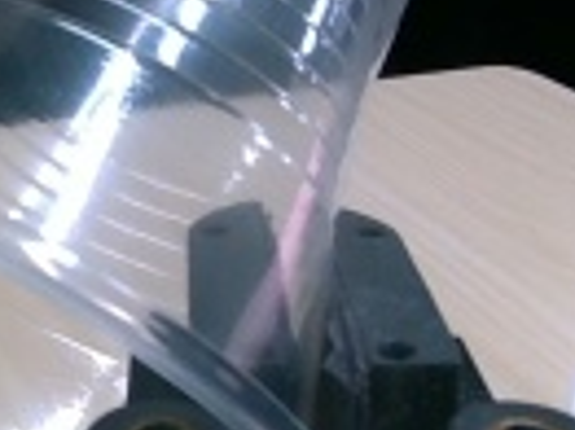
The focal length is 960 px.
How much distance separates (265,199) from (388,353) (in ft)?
0.06

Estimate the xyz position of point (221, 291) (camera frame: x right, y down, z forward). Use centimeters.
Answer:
(-0.6, 0.7, 8.4)

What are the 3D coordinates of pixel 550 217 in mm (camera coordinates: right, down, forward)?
(125, 1, 473)

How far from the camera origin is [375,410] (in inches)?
3.16

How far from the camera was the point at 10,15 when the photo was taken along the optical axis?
0.274 feet

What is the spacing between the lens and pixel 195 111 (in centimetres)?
9.0

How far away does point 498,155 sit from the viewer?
1.756 feet

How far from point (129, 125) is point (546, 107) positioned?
1.832 ft

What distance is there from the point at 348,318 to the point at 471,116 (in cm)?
51.1

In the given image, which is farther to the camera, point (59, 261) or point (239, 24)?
point (239, 24)

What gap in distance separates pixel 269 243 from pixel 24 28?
3.0 centimetres

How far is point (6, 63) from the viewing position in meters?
0.08

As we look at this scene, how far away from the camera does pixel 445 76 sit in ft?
2.12

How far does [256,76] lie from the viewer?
0.10 metres

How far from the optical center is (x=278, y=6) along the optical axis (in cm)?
10.6

